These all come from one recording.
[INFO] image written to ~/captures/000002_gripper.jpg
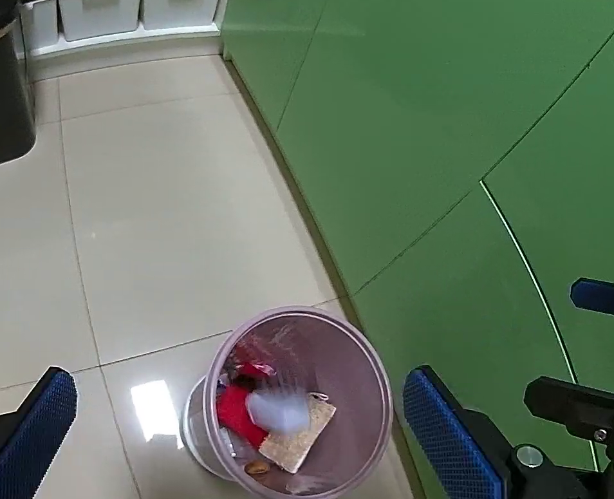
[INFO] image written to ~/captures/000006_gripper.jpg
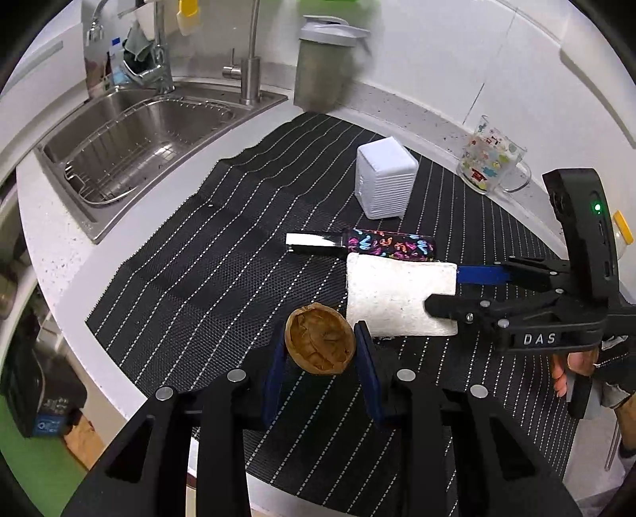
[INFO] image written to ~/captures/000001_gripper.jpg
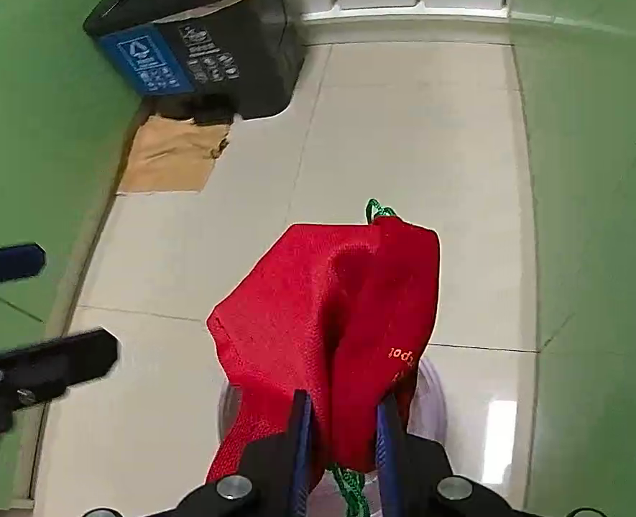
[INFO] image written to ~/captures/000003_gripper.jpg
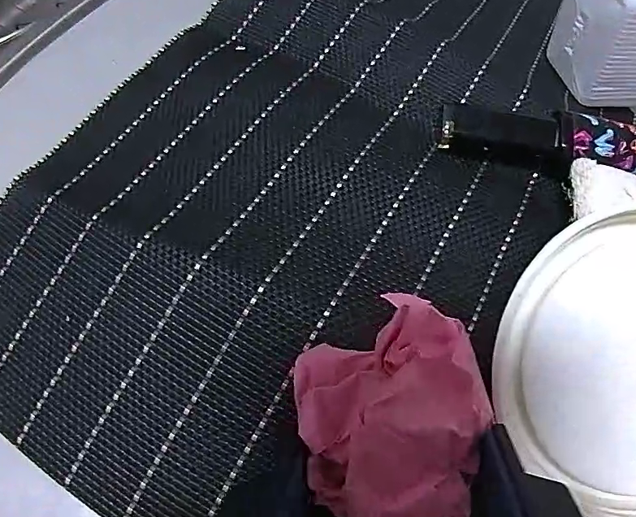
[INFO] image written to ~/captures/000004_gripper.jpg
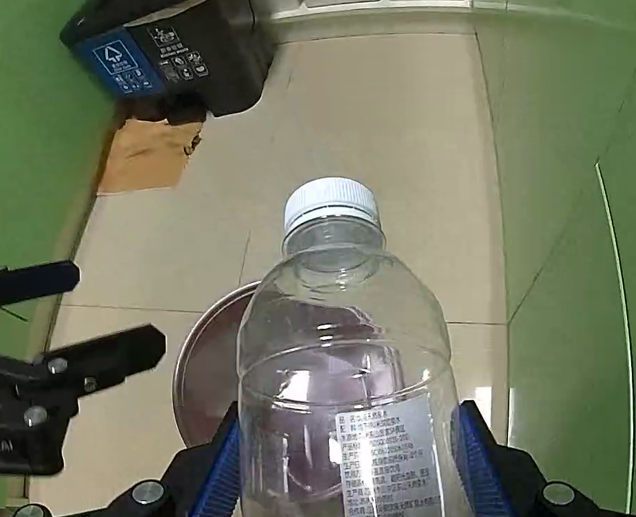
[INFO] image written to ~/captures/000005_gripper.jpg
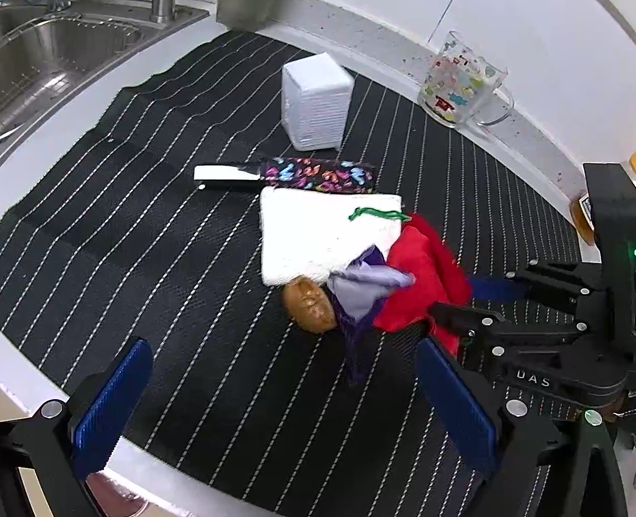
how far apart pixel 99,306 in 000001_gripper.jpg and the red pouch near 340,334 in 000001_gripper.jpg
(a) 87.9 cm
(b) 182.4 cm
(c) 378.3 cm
(a) 87.9 cm

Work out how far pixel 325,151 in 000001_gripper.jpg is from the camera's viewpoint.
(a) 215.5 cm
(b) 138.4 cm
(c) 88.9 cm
(c) 88.9 cm

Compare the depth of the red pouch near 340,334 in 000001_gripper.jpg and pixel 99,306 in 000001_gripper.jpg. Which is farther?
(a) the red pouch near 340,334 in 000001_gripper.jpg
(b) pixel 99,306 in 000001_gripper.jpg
(b) pixel 99,306 in 000001_gripper.jpg

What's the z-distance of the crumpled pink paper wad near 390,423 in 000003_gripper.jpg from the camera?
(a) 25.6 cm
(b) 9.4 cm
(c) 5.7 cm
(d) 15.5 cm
(b) 9.4 cm

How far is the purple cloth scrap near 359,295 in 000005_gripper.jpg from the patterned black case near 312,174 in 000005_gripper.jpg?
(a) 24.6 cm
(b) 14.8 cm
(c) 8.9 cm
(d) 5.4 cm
(c) 8.9 cm

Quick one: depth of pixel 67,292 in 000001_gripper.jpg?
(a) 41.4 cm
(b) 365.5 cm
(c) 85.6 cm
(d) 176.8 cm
(c) 85.6 cm

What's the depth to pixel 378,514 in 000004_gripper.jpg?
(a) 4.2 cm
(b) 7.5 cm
(b) 7.5 cm

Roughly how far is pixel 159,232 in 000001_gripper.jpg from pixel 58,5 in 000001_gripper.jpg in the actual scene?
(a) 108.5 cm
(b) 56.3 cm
(b) 56.3 cm

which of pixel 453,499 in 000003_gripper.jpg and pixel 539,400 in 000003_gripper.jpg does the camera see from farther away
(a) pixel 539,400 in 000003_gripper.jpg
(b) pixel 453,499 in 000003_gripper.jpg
(a) pixel 539,400 in 000003_gripper.jpg

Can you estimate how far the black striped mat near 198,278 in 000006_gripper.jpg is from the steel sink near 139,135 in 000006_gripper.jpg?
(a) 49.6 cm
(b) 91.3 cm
(a) 49.6 cm

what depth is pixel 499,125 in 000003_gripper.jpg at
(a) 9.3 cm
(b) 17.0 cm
(b) 17.0 cm

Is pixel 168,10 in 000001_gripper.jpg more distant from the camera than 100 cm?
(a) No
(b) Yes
(a) No

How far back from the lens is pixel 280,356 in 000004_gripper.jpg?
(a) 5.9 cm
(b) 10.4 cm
(b) 10.4 cm

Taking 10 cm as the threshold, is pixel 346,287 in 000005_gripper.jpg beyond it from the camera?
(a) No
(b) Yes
(b) Yes

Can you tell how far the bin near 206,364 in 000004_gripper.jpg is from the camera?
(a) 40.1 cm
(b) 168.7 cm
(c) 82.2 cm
(a) 40.1 cm

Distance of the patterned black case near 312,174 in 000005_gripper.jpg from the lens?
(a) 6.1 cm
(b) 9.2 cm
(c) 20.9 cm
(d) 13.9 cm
(c) 20.9 cm

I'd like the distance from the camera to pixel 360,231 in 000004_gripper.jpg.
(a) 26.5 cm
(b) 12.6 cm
(b) 12.6 cm

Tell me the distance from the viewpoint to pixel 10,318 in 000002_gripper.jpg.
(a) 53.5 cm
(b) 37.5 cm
(a) 53.5 cm

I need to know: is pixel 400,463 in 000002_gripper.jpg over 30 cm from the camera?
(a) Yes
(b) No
(a) Yes

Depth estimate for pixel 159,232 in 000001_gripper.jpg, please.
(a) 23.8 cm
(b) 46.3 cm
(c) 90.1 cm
(c) 90.1 cm

